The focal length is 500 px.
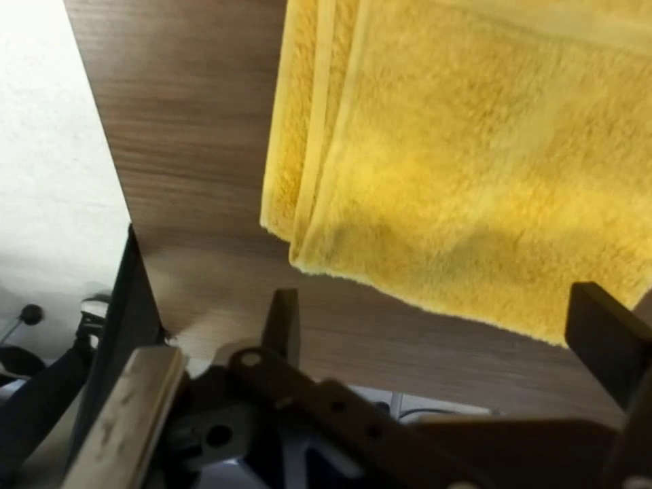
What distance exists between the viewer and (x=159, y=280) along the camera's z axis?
1.023 ft

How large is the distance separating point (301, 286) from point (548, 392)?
0.159 m

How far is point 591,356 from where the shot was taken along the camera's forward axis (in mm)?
138

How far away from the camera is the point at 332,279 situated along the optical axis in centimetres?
27.4

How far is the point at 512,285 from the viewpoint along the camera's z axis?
0.223 m

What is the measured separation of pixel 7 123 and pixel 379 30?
119.8cm

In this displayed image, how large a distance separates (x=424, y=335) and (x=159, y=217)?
161 millimetres

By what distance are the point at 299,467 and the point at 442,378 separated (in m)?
0.226

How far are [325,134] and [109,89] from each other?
0.105 meters

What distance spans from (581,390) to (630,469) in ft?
0.776

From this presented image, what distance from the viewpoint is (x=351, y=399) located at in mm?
92

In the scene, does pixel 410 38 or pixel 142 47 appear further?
pixel 142 47

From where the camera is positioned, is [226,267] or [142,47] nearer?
[142,47]

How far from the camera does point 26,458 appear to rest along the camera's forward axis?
4.665ft

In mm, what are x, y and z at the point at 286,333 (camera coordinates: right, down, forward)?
(-10, 23, 130)

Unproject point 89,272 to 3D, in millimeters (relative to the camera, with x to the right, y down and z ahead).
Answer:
(-642, 75, 1413)

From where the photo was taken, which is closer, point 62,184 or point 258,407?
point 258,407

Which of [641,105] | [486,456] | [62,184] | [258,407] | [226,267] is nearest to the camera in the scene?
[486,456]

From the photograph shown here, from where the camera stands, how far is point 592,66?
167 mm

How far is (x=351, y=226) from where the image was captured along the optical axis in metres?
0.225

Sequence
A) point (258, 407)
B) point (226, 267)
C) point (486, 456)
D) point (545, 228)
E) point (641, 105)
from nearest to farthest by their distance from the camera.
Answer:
point (486, 456)
point (258, 407)
point (641, 105)
point (545, 228)
point (226, 267)

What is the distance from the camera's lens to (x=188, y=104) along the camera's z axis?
0.229 m

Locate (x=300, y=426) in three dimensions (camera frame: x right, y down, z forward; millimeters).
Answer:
(-4, 33, 90)
